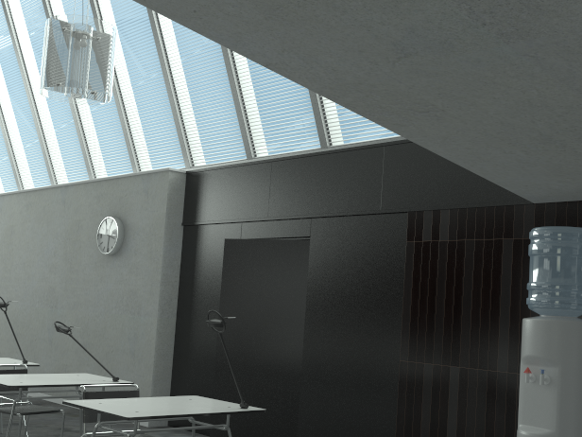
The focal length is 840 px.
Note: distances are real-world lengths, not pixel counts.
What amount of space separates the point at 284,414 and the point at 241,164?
2334 mm

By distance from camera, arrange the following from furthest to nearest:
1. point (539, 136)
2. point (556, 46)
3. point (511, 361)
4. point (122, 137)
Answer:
point (122, 137) → point (511, 361) → point (539, 136) → point (556, 46)

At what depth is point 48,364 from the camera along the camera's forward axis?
978 cm

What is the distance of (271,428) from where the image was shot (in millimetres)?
7045

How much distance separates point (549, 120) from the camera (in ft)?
13.0

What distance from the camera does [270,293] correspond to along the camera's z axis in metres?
7.19

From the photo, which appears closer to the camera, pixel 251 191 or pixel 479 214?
pixel 479 214

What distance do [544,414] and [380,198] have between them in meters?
2.29

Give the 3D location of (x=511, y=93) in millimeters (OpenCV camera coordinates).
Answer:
(985, -558, 3736)

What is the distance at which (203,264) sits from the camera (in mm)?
8085

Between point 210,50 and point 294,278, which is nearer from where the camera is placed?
point 294,278

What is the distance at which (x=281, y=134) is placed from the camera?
24.2 ft

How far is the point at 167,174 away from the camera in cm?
838

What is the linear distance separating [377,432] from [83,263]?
14.8 feet

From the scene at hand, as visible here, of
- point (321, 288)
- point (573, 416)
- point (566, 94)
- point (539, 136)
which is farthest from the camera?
point (321, 288)

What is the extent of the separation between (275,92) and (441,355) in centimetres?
282

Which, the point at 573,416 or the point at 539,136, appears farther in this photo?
the point at 573,416

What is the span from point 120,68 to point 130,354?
301 centimetres

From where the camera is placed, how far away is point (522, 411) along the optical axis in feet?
15.8

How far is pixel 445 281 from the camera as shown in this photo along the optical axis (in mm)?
5860

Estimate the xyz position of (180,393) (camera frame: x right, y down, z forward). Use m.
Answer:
(-1.07, 1.70, 8.12)

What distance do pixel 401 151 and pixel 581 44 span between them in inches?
125

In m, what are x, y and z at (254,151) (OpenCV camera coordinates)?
(-0.33, -0.61, 7.72)
